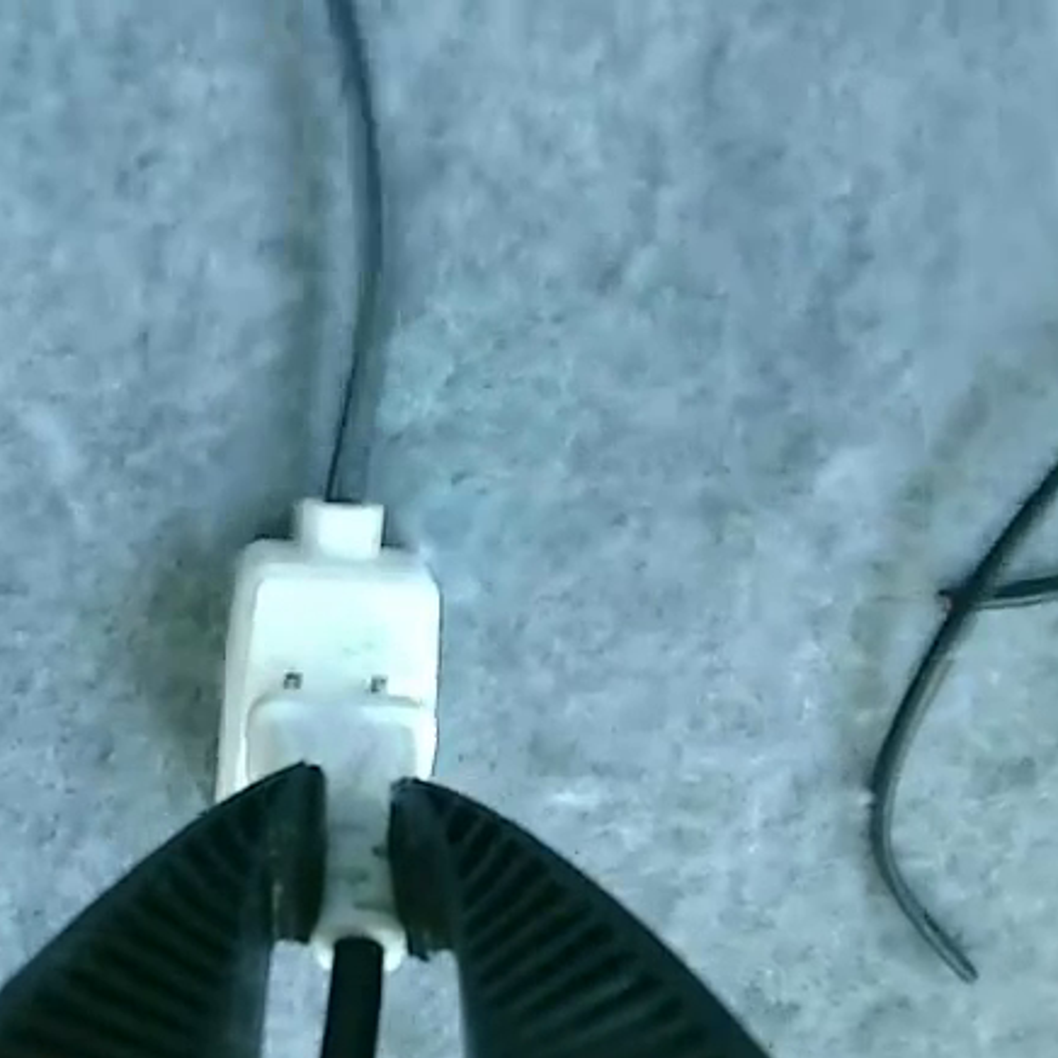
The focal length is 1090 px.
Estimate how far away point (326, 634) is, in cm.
13.9
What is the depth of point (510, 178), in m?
0.154
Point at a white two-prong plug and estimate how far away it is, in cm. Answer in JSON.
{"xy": [336, 612], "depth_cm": 14.0}
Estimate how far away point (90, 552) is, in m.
0.157
